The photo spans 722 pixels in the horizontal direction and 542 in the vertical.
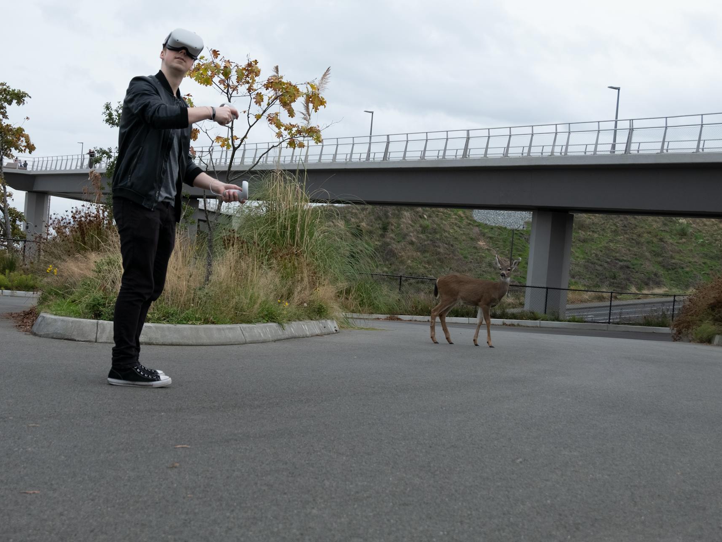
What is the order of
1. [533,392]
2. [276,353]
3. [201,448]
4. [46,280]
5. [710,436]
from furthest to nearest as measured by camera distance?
[46,280]
[276,353]
[533,392]
[710,436]
[201,448]

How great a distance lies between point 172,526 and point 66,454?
1.09 metres

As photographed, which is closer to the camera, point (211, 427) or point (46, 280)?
point (211, 427)

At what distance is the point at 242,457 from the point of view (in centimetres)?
389

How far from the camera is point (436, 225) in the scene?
7535cm

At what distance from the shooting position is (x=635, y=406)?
648cm

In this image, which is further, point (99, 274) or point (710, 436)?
point (99, 274)

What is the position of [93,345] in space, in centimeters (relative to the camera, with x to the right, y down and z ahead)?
(-270, 75, 819)

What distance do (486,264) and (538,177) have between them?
31.7m

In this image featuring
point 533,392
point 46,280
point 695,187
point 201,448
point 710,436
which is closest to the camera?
point 201,448

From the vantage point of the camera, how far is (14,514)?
2883 millimetres

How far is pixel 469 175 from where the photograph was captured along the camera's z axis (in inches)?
1525

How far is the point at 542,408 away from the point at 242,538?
144 inches

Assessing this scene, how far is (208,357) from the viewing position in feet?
25.8

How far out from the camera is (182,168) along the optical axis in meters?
6.10

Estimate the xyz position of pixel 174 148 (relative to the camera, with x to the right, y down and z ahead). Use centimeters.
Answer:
(-134, -88, 584)

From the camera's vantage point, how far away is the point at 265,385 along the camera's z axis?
6.19 meters

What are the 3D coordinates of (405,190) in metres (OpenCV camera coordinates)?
(2.24, -4.05, 41.30)

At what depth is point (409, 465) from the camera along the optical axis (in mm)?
3959

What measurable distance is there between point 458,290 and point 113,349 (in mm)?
7576

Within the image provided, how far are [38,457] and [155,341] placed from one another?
5258 millimetres

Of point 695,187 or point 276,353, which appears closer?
point 276,353

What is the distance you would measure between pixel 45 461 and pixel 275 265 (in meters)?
9.44
